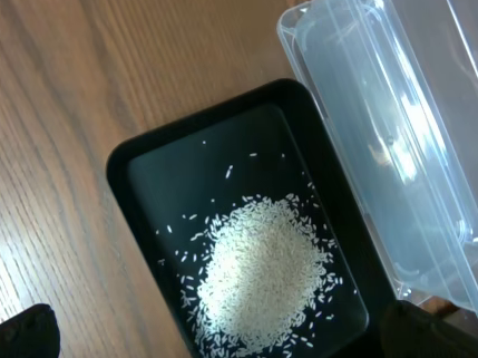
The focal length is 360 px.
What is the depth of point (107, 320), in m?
0.296
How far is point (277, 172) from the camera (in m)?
0.340
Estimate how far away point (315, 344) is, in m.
0.345
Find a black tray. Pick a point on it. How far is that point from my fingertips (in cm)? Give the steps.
Where the fingertips would meet: at (214, 322), depth ≈ 9.5 cm
Black tray: at (168, 165), depth ≈ 31.2 cm
Forward = object depth - fingertip depth = 31.2 - 9.5 = 21.7 cm
Right of the fingertips ≈ -4.2 cm
Down from the fingertips ≈ -5.8 cm
Straight-line distance = √(forward² + right² + down²) = √(21.7² + (-4.2)² + (-5.8)²) = 22.9 cm
